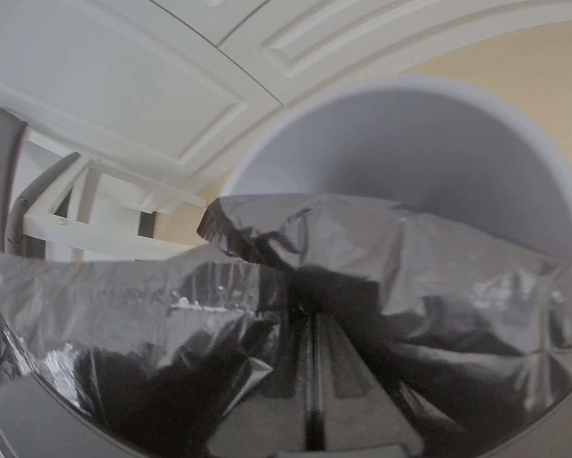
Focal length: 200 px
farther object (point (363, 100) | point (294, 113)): point (294, 113)
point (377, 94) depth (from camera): 9.1 centimetres
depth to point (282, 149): 14.1 centimetres
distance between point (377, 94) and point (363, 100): 1.0 centimetres
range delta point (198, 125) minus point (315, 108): 31.5 centimetres
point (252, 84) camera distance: 34.0 centimetres
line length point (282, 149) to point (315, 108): 3.9 centimetres
